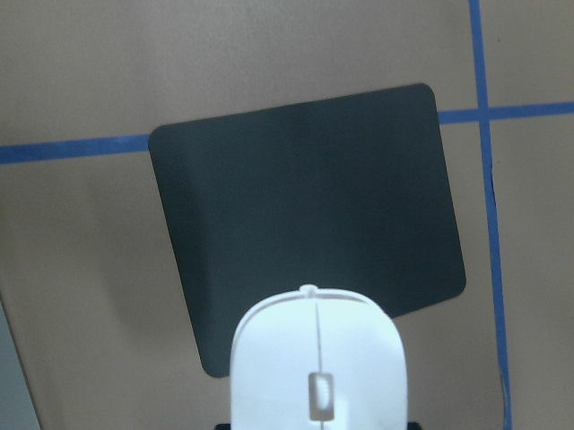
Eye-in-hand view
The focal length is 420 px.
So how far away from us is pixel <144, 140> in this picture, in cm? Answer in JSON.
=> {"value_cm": 25.4}
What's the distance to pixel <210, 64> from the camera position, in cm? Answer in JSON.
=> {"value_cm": 26.4}
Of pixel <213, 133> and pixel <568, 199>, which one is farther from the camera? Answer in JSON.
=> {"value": "pixel <568, 199>"}
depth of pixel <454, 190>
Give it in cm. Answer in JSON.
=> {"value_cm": 32.3}
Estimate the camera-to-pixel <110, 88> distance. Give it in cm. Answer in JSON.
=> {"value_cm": 24.7}
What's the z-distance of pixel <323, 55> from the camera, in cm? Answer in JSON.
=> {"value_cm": 28.6}
